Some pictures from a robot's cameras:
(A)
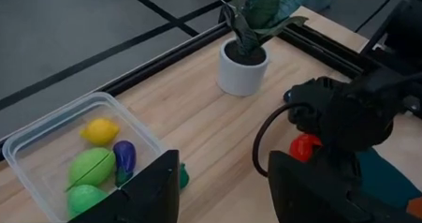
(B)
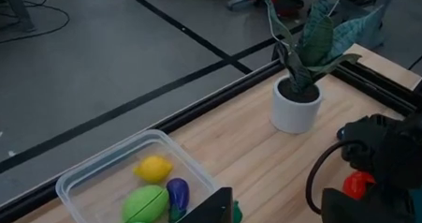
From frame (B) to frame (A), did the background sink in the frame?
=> No
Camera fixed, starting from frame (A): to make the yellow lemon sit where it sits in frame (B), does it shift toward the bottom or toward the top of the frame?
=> Toward the bottom
